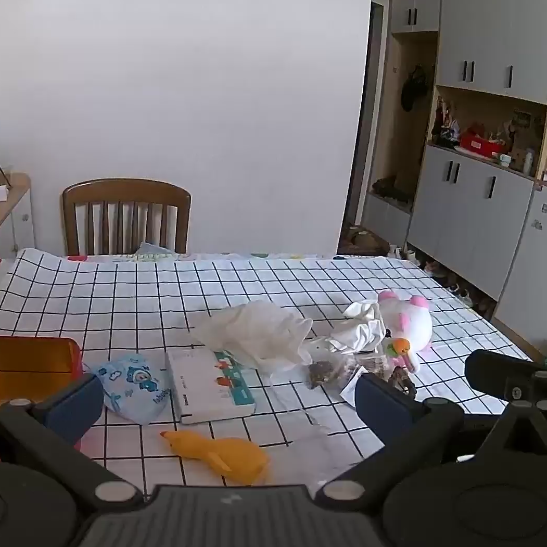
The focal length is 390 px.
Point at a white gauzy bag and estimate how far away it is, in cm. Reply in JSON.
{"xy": [261, 335], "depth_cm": 48.3}
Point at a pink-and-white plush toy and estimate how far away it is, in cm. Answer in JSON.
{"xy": [406, 325], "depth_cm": 50.7}
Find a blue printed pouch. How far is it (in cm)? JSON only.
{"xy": [135, 384], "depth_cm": 44.6}
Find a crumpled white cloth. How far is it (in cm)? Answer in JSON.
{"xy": [362, 328], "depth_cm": 50.8}
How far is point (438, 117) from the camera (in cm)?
242.6
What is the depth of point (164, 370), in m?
0.49
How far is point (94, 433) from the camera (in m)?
0.38
